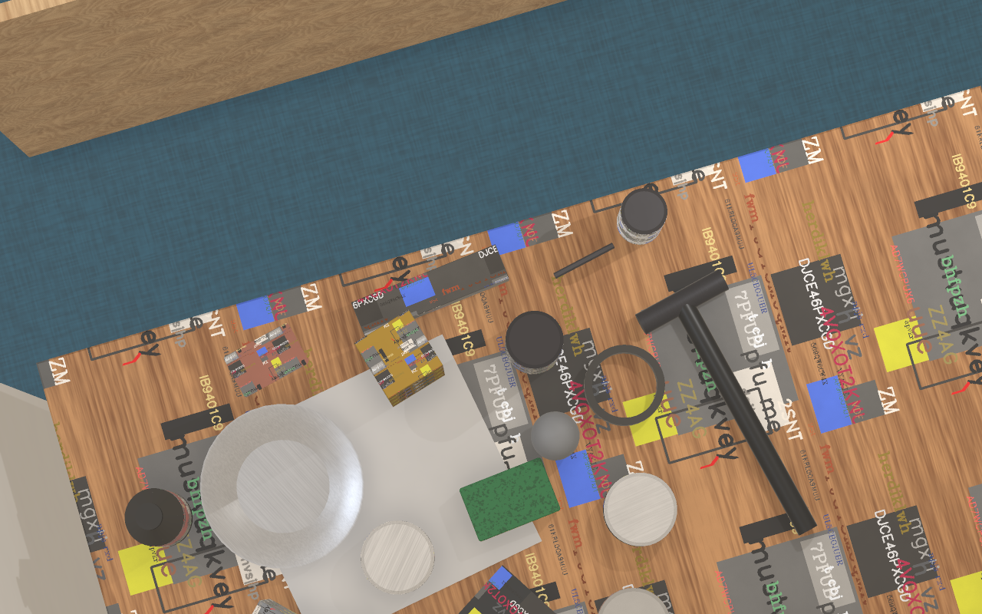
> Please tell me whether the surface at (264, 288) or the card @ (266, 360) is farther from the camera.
Farther: the surface at (264, 288)
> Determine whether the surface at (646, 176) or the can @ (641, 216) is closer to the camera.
The can @ (641, 216).
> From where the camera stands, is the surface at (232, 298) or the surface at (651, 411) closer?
The surface at (651, 411) is nearer.
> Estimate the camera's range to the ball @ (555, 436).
I'd estimate 4.08 m.
